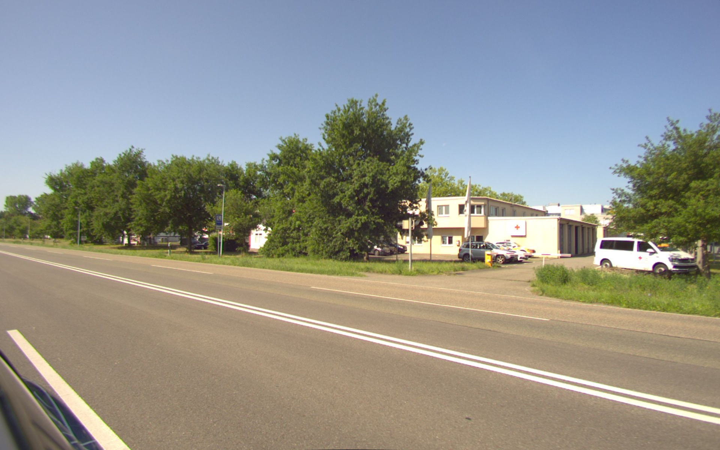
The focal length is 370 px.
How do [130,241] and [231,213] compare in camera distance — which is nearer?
[231,213]

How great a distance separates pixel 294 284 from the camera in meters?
11.8

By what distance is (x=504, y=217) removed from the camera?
47262 millimetres

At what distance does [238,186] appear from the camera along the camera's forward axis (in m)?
48.5

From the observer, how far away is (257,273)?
15709 millimetres

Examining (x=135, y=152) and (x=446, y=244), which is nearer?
(x=446, y=244)

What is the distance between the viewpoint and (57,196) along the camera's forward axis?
71.2 meters

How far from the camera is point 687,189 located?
14.7 m

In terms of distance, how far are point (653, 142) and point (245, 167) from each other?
4215cm

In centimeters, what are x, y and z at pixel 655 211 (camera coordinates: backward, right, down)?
(-1435, 1153, -45)

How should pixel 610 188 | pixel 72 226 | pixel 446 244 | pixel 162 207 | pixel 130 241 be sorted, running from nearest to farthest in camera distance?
pixel 610 188 < pixel 162 207 < pixel 446 244 < pixel 130 241 < pixel 72 226

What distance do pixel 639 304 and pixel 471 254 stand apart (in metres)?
21.2

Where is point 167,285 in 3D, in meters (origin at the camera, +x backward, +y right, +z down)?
(-10.66, -5.32, 1.72)

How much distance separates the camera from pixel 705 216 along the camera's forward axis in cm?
1256

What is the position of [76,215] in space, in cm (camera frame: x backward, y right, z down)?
(-6541, -4860, -148)

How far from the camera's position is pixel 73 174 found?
71.9 metres

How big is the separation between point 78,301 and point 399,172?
54.8ft

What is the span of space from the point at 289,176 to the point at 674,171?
25.8m

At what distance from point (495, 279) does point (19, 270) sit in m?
19.6

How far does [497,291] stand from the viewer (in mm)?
11155

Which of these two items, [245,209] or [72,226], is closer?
[245,209]

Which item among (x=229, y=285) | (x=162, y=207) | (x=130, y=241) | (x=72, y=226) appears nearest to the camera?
(x=229, y=285)

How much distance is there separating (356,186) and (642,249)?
1639 centimetres
